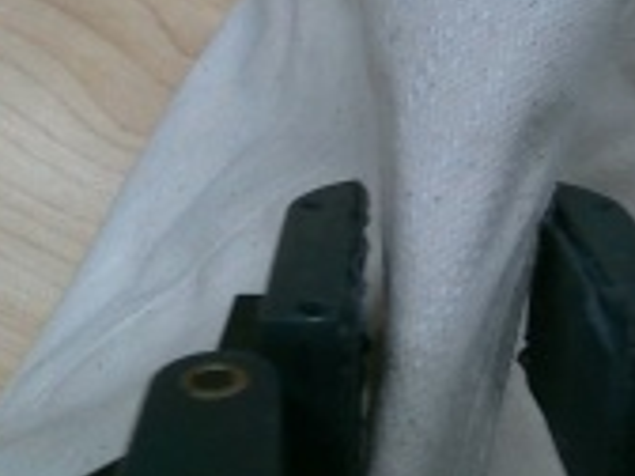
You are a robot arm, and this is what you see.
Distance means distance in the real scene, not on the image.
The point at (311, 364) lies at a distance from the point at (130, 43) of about 6.2 inches.
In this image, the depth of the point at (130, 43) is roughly 8.4 inches.
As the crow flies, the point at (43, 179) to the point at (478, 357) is 5.8 inches.
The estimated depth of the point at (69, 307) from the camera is 7.3 inches.
